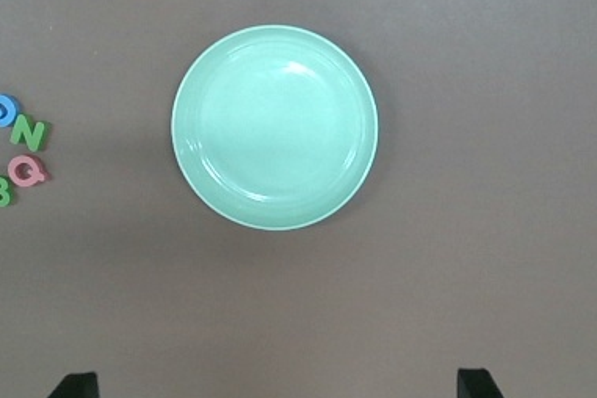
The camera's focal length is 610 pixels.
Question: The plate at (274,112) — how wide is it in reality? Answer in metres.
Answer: 0.196 m

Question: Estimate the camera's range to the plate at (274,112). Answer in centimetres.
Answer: 60.2 cm

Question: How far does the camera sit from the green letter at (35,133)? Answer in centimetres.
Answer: 60.9 cm

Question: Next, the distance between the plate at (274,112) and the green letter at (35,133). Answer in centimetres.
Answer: 24.4 cm

